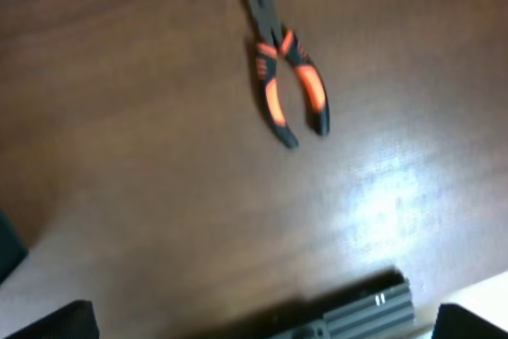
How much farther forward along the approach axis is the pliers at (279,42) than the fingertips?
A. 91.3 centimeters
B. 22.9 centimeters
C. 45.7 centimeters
B
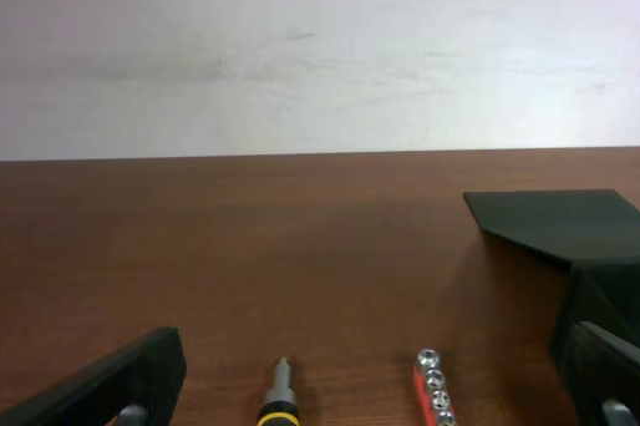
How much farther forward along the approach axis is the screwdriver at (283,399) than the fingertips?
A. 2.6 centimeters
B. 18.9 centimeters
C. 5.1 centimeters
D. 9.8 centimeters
D
